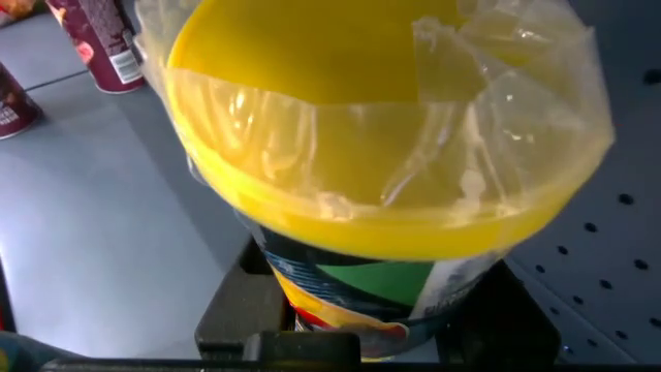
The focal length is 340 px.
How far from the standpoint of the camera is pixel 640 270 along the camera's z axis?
0.166 m

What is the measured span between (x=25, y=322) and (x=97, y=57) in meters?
0.265

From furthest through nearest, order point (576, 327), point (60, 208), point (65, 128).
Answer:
point (65, 128), point (60, 208), point (576, 327)

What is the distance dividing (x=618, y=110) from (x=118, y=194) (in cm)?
36.2

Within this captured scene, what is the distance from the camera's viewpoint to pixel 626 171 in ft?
0.498

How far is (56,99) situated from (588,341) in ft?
1.799

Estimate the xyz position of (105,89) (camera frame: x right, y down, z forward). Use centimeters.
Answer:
(-26.2, -11.2, 39.3)

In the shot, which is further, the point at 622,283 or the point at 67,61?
the point at 67,61

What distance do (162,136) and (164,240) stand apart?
0.416 ft

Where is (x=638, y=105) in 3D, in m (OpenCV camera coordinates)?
(0.125, -0.032, 0.138)

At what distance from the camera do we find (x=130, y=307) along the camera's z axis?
250mm

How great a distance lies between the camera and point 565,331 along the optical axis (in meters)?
0.221

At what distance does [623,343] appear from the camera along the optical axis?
0.628 feet

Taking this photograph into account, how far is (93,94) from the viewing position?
0.397m

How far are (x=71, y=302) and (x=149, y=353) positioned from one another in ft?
0.251

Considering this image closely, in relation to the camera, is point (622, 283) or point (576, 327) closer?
point (622, 283)

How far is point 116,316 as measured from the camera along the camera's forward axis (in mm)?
246

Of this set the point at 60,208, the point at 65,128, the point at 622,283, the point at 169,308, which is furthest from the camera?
the point at 65,128

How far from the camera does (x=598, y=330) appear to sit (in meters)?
0.201

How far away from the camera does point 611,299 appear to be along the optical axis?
18.5cm

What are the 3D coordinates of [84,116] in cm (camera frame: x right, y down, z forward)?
(-27.4, -7.7, 37.5)

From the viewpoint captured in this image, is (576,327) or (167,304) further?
(167,304)

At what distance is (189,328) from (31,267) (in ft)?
0.469
